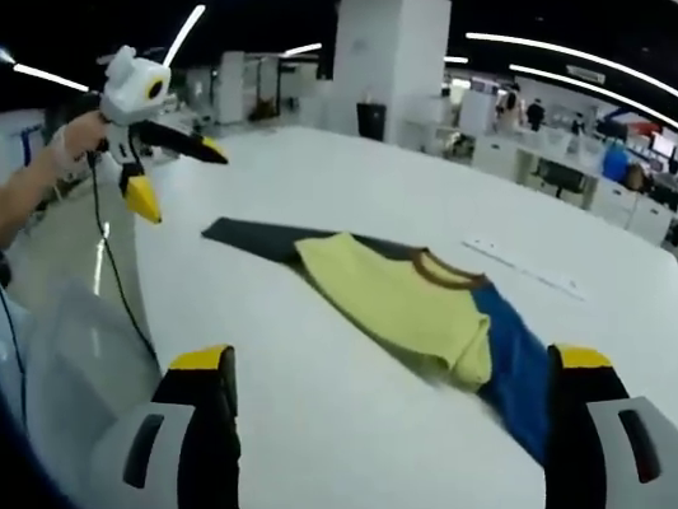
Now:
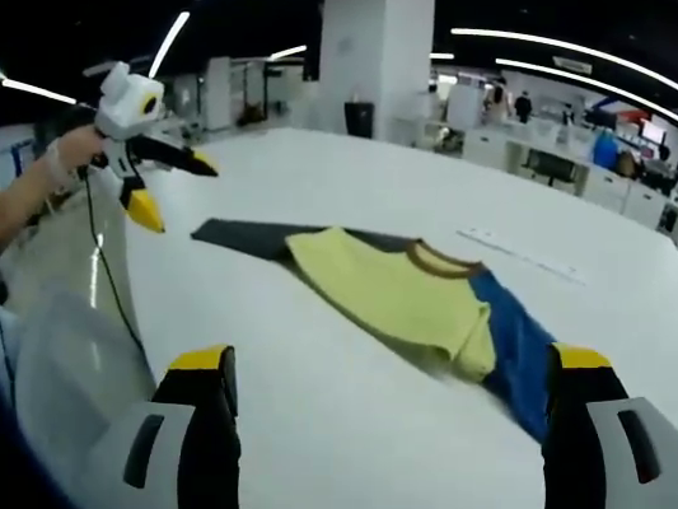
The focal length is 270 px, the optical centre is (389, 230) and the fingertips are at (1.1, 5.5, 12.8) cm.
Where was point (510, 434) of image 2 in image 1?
[503, 445]
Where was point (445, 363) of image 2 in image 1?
[444, 372]
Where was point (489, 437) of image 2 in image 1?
[481, 445]
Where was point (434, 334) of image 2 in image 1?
[434, 343]
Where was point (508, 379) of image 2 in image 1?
[502, 391]
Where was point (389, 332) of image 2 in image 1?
[391, 339]
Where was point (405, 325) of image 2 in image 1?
[406, 333]
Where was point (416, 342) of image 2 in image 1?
[417, 351]
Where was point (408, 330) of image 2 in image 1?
[410, 338]
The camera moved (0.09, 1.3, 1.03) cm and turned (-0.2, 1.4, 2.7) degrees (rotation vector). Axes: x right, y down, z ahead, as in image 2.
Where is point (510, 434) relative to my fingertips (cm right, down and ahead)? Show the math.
Same point in image 1: (503, 445)
Lens distortion: too large to triangulate
Estimated depth ≈ 19.0 cm
Right of the camera ≈ 12.0 cm
Down from the camera ≈ 20.2 cm
From the fingertips = (right, down, depth) − fingertips = (12.0, 20.2, 19.0) − (1.1, 5.5, 12.8) = (10.9, 14.7, 6.2) cm
Between the fingers? no
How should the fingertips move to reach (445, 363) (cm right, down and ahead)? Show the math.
Same point in image 1: (444, 372)
Lens distortion: too large to triangulate
Estimated depth ≈ 27.5 cm
Right of the camera ≈ 6.4 cm
Down from the camera ≈ 15.0 cm
From the fingertips = (right, down, depth) − fingertips = (6.4, 15.0, 27.5) − (1.1, 5.5, 12.8) = (5.3, 9.5, 14.7) cm
Between the fingers? no
